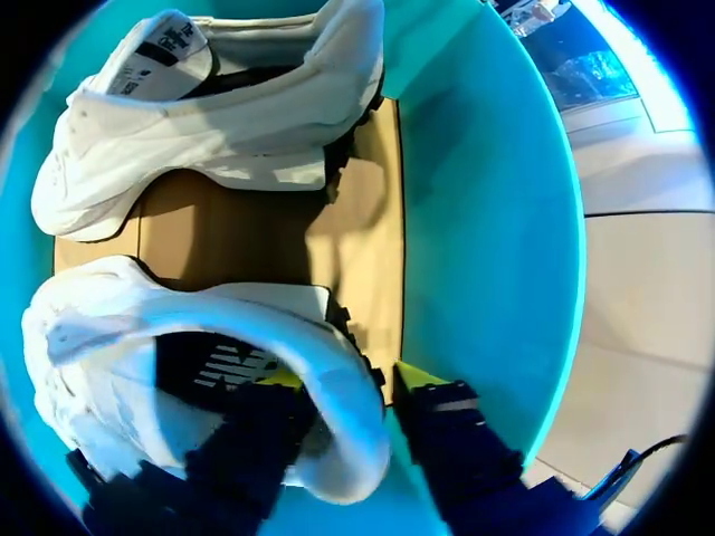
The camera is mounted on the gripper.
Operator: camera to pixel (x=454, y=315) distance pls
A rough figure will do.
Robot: 129 mm
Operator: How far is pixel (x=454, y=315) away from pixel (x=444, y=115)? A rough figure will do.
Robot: 129 mm
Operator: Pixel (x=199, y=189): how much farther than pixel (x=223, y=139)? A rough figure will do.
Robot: 56 mm
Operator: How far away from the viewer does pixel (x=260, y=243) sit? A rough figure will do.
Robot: 151 mm
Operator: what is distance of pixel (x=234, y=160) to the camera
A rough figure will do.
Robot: 107 mm
